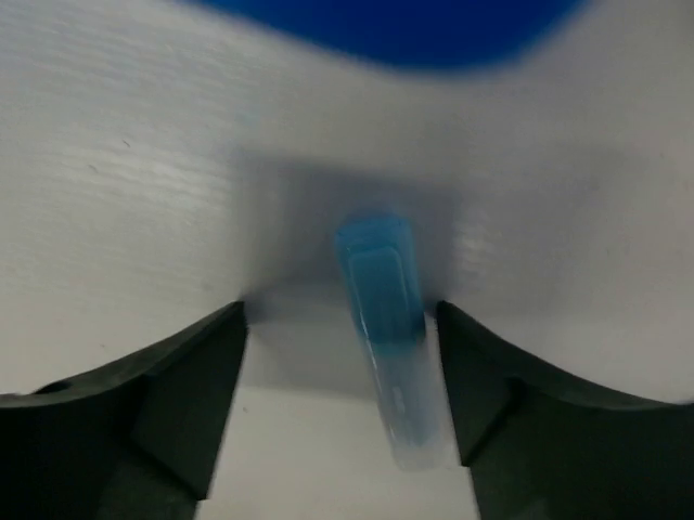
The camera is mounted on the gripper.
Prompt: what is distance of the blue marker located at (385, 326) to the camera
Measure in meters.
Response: 0.131

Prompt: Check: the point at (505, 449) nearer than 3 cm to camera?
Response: no

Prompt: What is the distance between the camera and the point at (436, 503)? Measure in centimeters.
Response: 21.6

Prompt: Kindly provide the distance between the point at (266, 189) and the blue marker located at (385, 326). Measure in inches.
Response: 2.1

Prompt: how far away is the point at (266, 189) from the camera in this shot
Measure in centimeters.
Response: 12.4

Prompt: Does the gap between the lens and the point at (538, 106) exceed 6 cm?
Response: yes

